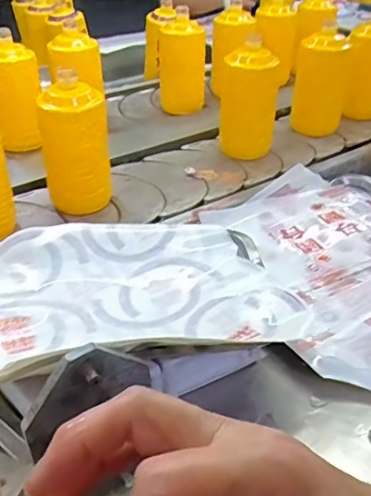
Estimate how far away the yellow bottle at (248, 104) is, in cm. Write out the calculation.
Edge pixels: (254, 32), (243, 160)
Real span ≈ 21.8 cm
Span in pixels = √((254 - 243)² + (160 - 32)²) = 128 px
Focal length ≈ 520 px
Depth = focal length × real span / span in pixels = 520 × 21.8 / 128 = 88.6 cm
